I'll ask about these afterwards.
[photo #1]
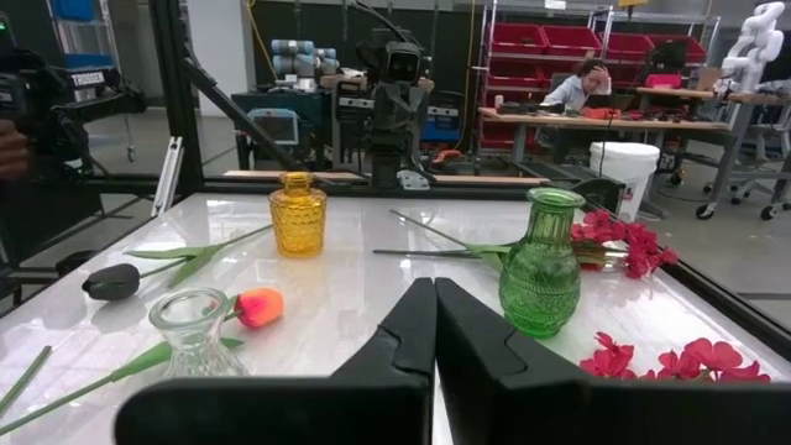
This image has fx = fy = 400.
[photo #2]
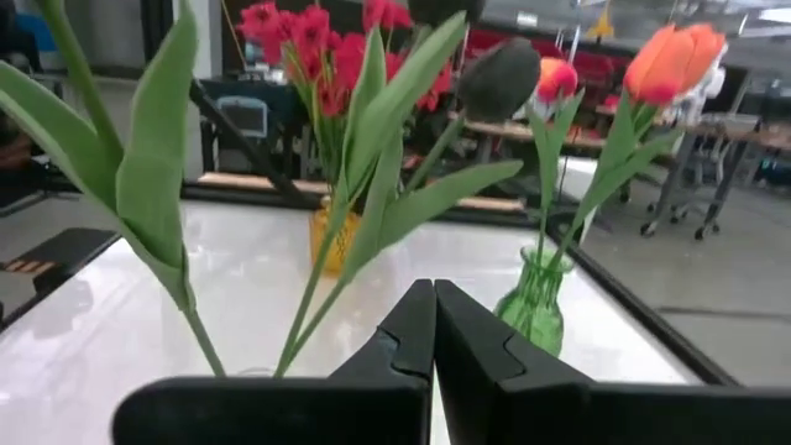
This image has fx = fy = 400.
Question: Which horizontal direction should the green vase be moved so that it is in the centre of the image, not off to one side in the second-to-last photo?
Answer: left

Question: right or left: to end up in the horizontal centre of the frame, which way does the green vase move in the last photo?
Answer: left

